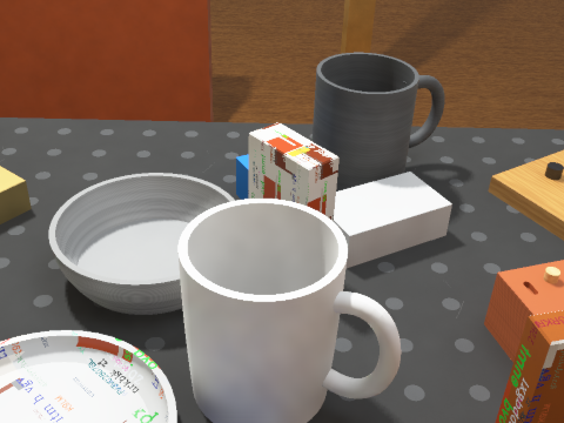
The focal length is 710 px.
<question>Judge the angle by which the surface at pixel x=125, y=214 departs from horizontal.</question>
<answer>62 deg.</answer>
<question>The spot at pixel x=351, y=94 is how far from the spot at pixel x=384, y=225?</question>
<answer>9 cm.</answer>
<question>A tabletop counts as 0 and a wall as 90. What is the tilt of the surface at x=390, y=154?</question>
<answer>90 deg.</answer>
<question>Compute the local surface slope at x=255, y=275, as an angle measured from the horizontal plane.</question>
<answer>88 deg.</answer>
